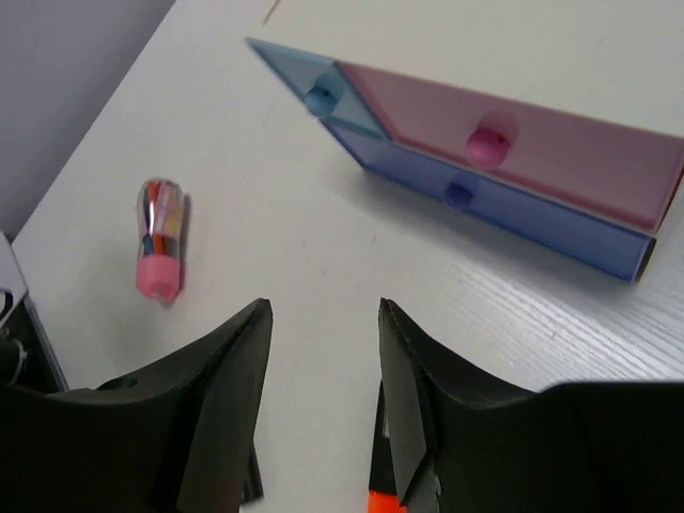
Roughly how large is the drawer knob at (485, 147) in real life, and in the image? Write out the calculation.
Real size ≈ 1.9 cm
Edges: (472, 134), (501, 163)
Size in the image = sqrt((501 - 472)^2 + (163 - 134)^2) = 41 px
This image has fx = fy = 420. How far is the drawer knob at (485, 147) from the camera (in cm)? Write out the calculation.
Distance from the camera = focal length * real size / size in the image = 420 * 1.9 / 41 = 19.5 cm
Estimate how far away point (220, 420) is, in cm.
8.9
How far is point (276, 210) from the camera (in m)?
0.415
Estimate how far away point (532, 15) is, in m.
0.159
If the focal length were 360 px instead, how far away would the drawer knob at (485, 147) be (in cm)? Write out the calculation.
Distance from the camera = focal length * real size / size in the image = 360 * 1.9 / 41 = 16.7 cm
